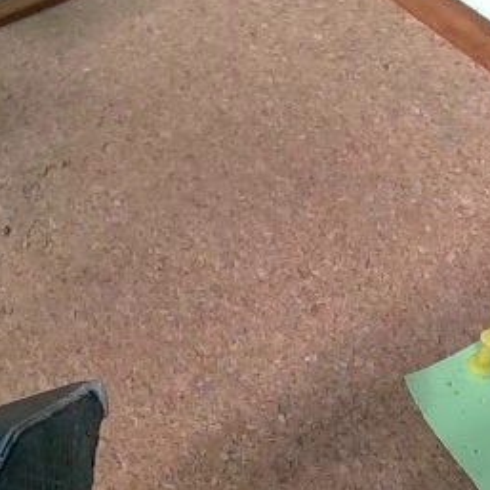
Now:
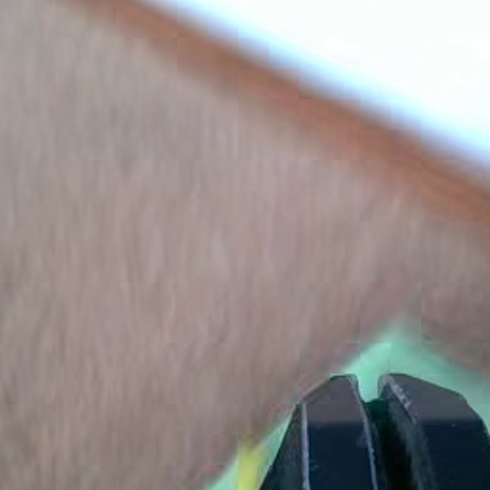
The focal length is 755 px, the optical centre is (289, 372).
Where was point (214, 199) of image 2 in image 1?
[465, 150]
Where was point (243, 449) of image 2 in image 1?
[478, 335]
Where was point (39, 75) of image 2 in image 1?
[323, 29]
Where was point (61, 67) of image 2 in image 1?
[342, 25]
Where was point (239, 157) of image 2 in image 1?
[487, 120]
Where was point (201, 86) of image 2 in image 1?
[458, 58]
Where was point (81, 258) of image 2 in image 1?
[357, 179]
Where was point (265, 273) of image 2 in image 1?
out of view
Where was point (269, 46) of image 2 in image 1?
out of view
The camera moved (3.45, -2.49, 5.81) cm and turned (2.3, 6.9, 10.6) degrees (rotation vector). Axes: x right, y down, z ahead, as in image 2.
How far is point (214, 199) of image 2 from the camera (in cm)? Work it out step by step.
In image 1: (465, 150)
Lens distortion: small
With the camera's turn undone = (465, 150) rotated by (-2.3, -6.9, -10.6) degrees = (331, 167)
Disparity in x = 331 - 214 = 117 px
Pixels from centre = 331 - 289 = 42 px
Depth = (focal length * move right - pixels from centre * move ahead) / disparity = (755 * 3.45 - 42 * 5.81) / 117 = (2604.75 - 244.02) / 117 = 2360.73 / 117 = 20.2 cm
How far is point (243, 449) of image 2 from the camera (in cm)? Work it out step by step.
In image 1: (478, 335)
Lens distortion: small
With the camera's turn undone = (478, 335) rotated by (-2.3, -6.9, -10.6) degrees = (377, 341)
Disparity in x = 377 - 243 = 134 px
Pixels from centre = 377 - 289 = 88 px
Depth = (focal length * move right - pixels from centre * move ahead) / disparity = (755 * 3.45 - 88 * 5.81) / 134 = (2604.75 - 511.28) / 134 = 2093.47 / 134 = 15.6 cm
